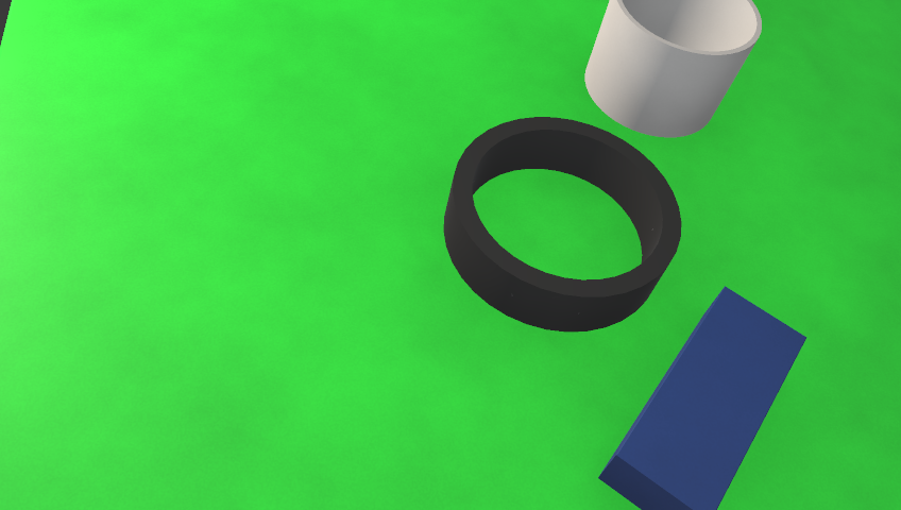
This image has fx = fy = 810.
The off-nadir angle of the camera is 38 deg.
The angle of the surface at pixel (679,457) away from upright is 90 deg.
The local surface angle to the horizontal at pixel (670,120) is 89 deg.
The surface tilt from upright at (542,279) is 90 deg.
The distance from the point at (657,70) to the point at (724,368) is 138 mm.
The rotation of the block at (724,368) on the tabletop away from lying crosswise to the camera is 54 deg.
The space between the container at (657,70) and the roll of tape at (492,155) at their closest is 36 mm.
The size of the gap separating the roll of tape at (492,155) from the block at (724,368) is 21 mm.
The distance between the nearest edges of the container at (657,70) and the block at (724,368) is 98 mm.
